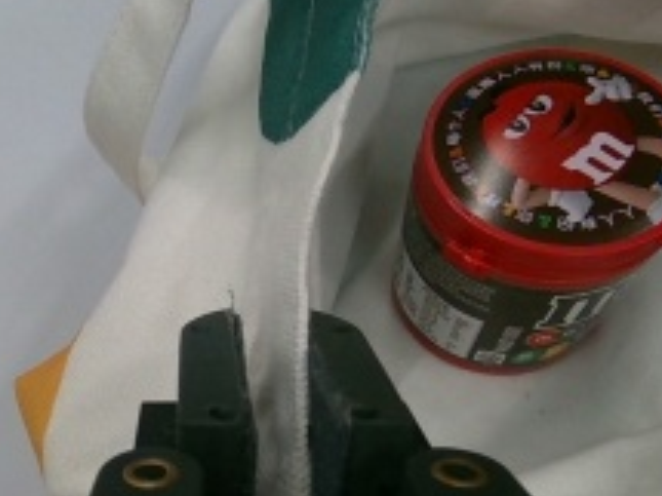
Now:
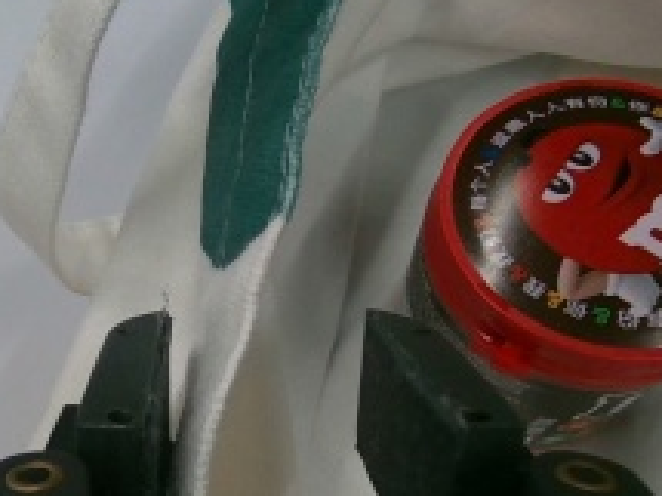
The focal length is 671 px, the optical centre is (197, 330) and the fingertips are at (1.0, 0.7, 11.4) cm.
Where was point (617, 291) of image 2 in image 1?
[558, 202]
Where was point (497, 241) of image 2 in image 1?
[466, 167]
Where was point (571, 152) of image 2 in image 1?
[529, 101]
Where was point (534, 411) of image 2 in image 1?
[502, 317]
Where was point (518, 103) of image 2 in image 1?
[491, 66]
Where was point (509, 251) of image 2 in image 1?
[475, 174]
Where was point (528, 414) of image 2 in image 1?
[496, 325]
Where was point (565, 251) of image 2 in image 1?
[518, 173]
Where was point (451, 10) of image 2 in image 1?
out of view
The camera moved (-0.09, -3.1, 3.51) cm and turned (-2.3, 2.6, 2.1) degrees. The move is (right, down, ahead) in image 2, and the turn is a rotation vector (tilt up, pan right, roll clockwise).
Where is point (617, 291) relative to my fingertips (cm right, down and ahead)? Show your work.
Match in image 1: (558, 202)
Lens distortion: small
Corrected for the turn = (558, 202) rotated by (2.3, -2.6, -2.1) degrees = (517, 165)
Disparity in y = 165 - 291 = -126 px
Pixels from centre = 165 - 330 = -165 px
Depth = (focal length * move down - pixels from centre * move ahead) / disparity = (671 * (-3.1) - (-165) * 3.51) / (-126) = (-2080.1 - (-579.15)) / (-126) = -1500.95 / (-126) = 11.9 cm
Right of the camera = (x - centre x) * depth / focal length = (617 - 197) * 11.9 / 671 = 7.4 cm
Down from the camera = (y - centre y) * depth / focal length = (291 - 330) * 11.9 / 671 = -0.7 cm
From the fingertips = (right, down, depth) - fingertips = (7.4, -0.7, 11.9) - (1.0, 0.7, 11.4) = (6.4, -1.4, 0.5) cm
Between the fingers? no
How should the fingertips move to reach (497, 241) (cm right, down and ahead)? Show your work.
Match in image 1: (466, 167)
Lens distortion: small
Corrected for the turn = (466, 167) rotated by (2.3, -2.6, -2.1) degrees = (427, 132)
Disparity in y = 132 - 241 = -109 px
Pixels from centre = 132 - 330 = -198 px
Depth = (focal length * move down - pixels from centre * move ahead) / disparity = (671 * (-3.1) - (-198) * 3.51) / (-109) = (-2080.1 - (-694.98)) / (-109) = -1385.12 / (-109) = 12.7 cm
Right of the camera = (x - centre x) * depth / focal length = (497 - 197) * 12.7 / 671 = 5.7 cm
Down from the camera = (y - centre y) * depth / focal length = (241 - 330) * 12.7 / 671 = -1.7 cm
From the fingertips = (right, down, depth) - fingertips = (5.7, -1.7, 12.7) - (1.0, 0.7, 11.4) = (4.7, -2.4, 1.3) cm
Between the fingers? no
